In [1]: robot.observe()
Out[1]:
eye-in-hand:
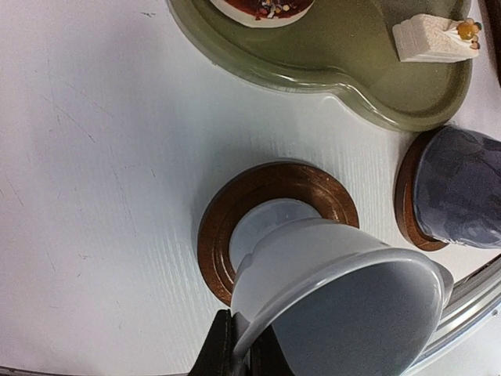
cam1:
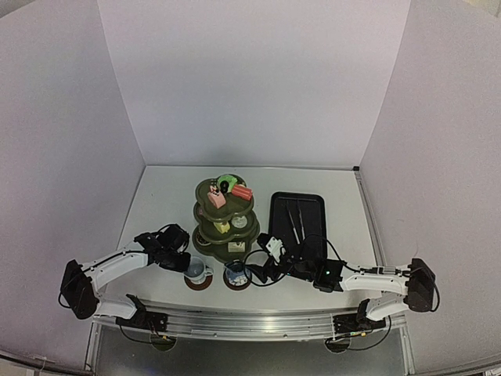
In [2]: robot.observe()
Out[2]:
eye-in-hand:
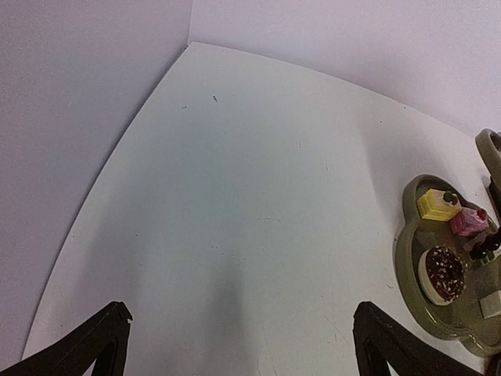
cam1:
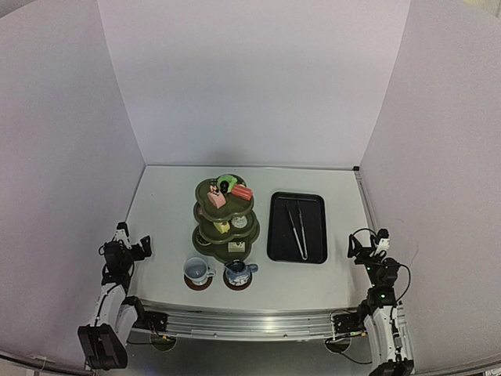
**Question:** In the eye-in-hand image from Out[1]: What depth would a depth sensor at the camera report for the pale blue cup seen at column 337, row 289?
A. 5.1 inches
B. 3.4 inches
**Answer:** A

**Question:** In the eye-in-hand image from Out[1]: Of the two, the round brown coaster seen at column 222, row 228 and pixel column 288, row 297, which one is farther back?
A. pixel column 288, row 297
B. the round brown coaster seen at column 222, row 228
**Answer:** B

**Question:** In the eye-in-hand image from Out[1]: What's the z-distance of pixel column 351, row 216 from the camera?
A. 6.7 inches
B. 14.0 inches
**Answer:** A

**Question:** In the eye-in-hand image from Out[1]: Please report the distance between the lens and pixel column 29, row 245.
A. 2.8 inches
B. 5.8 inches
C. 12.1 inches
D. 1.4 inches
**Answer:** B

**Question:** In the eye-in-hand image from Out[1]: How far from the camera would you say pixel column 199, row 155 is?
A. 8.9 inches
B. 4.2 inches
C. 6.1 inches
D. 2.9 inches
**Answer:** C

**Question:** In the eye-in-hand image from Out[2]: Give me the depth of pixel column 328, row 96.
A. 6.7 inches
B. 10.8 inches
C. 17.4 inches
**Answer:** C

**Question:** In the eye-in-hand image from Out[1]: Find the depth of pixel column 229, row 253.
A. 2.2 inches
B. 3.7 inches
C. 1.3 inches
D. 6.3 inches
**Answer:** D

